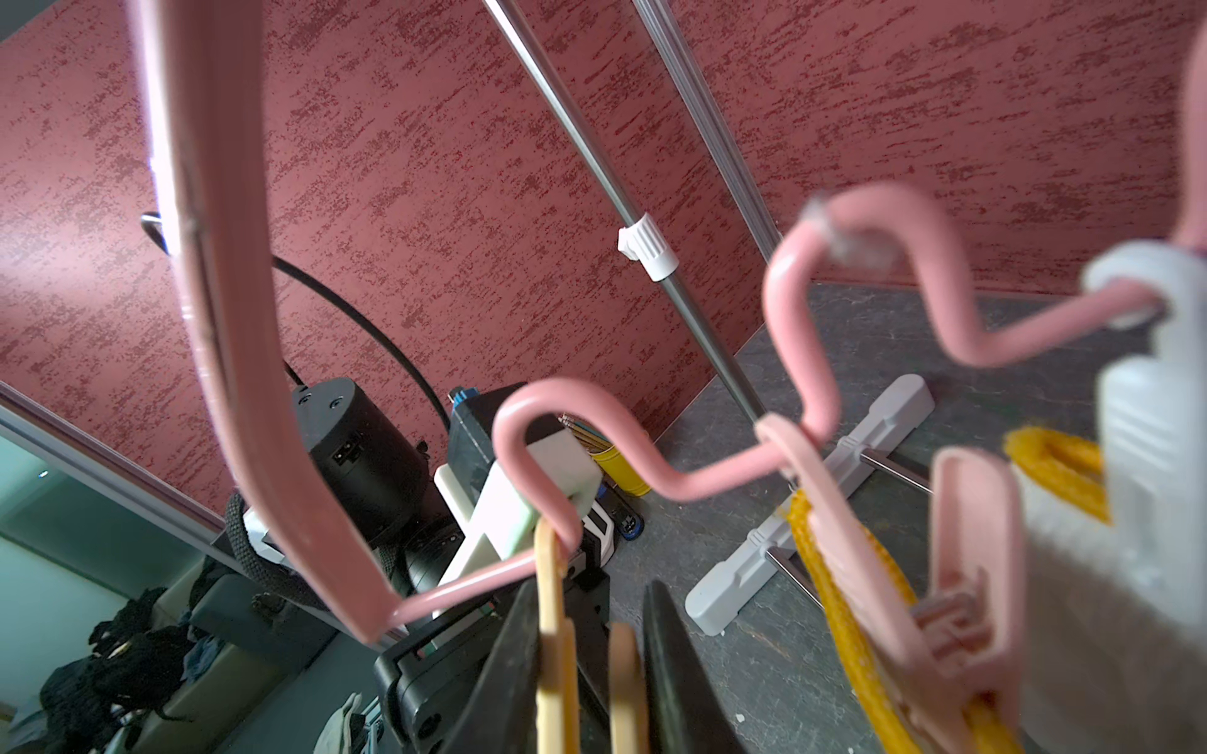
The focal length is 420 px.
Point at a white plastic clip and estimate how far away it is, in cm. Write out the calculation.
Pixel: (643, 244)
Edge pixels: (630, 226), (663, 279)
Size in the image = √((663 - 630)² + (279 - 226)²) = 62 px
Physical size ≈ 5.2 cm
Distance = focal length × physical size / size in the image = 420 × 5.2 / 62 = 35.2 cm
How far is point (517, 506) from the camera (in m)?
0.123
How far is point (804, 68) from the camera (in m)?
0.592
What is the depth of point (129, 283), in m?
0.549
